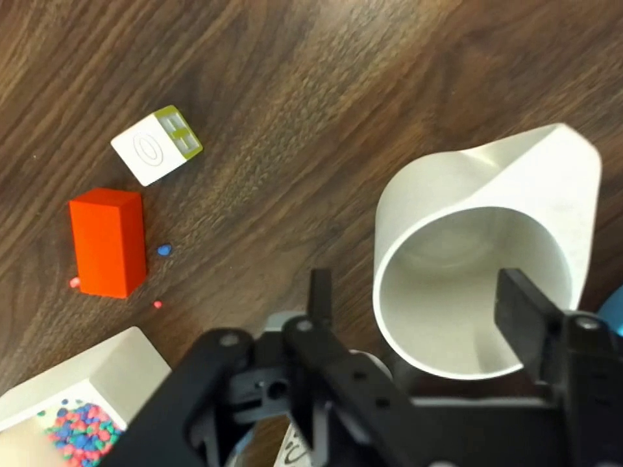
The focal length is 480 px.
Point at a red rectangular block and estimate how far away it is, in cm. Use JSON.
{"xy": [107, 209], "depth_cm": 27.8}
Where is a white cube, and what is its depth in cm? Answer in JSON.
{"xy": [156, 146], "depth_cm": 26.1}
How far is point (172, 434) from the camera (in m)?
0.086
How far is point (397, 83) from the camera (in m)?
0.265
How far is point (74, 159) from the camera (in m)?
0.301
